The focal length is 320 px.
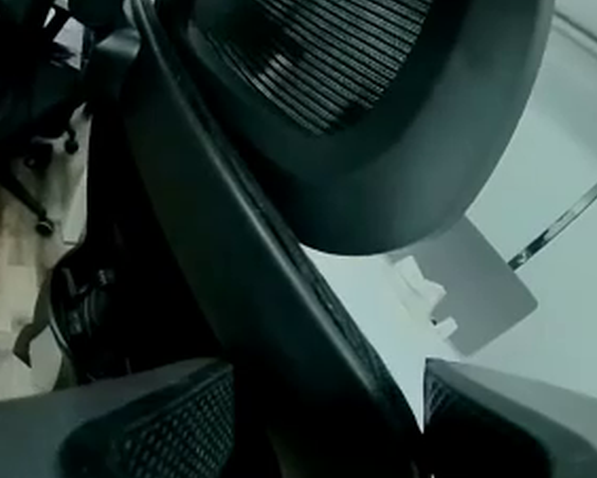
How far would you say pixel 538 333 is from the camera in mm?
823

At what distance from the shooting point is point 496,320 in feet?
2.194

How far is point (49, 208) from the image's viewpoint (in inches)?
42.44

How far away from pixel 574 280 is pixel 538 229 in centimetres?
19.5

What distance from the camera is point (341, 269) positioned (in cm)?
67.6

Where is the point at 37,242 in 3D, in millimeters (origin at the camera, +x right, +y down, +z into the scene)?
(-910, 24, 968)

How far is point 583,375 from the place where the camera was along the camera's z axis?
71.8cm

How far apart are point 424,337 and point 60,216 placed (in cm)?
130.2

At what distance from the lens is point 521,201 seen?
0.878 meters

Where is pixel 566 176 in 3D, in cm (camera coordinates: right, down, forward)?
(83.2, -18.5, 78.6)

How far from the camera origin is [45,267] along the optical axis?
3.094 feet

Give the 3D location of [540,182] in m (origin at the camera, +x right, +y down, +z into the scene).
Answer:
(0.768, -0.171, 0.838)

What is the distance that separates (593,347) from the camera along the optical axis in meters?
0.708

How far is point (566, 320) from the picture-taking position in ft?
2.531
